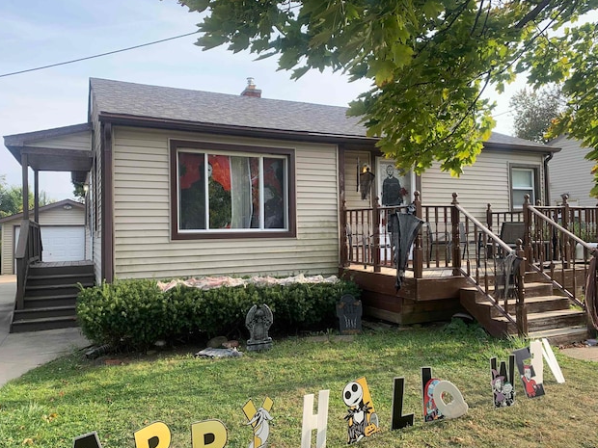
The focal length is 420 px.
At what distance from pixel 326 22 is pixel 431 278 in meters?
4.62

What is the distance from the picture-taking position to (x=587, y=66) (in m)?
4.48

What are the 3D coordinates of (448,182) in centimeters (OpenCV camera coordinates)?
(340, -94, 958)

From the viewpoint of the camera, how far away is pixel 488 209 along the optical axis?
8031 millimetres

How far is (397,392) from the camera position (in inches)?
109

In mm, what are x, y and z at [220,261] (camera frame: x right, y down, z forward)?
(-1368, 654, 7344)

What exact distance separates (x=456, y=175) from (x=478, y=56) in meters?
1.53

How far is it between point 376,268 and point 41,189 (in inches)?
2456

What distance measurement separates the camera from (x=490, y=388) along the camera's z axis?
3832 millimetres

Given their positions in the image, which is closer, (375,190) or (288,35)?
(288,35)

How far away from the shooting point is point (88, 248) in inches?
497

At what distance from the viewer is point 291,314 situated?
6.11 meters

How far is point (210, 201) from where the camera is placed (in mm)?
7386

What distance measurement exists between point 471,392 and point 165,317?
3614 mm

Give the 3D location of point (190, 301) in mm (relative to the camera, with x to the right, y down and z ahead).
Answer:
(-1408, 1001, 5478)

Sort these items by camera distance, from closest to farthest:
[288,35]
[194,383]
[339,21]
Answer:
[339,21] < [288,35] < [194,383]

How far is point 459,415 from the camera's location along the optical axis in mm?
3194

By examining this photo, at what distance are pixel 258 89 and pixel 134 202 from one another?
6.92m

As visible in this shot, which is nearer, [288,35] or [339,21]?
[339,21]

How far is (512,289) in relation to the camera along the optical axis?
583 centimetres

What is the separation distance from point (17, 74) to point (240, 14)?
523 inches

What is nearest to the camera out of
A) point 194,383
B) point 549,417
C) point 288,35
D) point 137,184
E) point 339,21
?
point 339,21

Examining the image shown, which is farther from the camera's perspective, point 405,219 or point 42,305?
point 42,305
